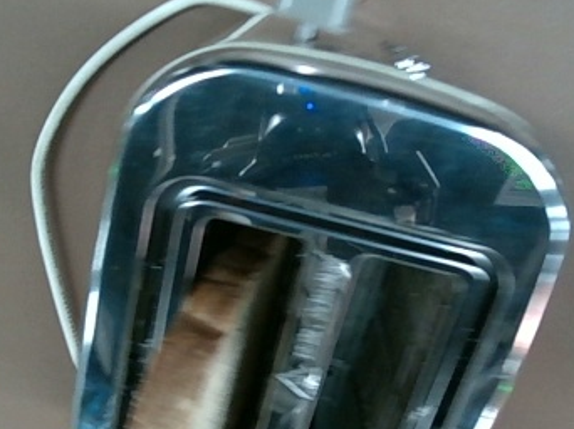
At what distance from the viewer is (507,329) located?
22.0cm

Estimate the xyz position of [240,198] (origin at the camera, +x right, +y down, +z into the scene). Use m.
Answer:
(-0.014, -0.005, 0.205)

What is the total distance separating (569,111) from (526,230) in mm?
198

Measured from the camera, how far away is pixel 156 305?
0.721ft

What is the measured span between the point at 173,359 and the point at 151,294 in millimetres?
30

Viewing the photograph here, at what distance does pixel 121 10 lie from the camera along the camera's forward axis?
1.192 ft

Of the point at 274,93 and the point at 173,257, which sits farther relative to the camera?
the point at 173,257

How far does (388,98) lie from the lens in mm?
194

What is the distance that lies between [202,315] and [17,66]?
0.234m

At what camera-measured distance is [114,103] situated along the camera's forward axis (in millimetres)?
379

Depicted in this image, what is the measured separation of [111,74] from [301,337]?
8.63 inches

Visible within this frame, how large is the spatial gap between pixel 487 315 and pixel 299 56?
0.106 m

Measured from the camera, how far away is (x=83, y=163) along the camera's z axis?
392 millimetres

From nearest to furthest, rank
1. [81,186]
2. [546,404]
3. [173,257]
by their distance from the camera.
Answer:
[173,257]
[81,186]
[546,404]

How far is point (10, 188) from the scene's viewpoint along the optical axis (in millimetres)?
399

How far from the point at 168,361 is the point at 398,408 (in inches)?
3.74

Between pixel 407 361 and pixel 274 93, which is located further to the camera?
pixel 407 361

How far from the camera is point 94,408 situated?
0.234 meters

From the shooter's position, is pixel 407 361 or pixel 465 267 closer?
pixel 465 267

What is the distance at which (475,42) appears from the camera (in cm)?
36.3

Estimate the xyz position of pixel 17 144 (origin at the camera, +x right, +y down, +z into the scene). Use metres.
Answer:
(-0.158, -0.040, 0.390)

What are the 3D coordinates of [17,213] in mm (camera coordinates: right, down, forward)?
(-165, 0, 405)

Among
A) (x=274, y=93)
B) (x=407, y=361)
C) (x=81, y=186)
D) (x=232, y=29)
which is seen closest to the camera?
(x=274, y=93)
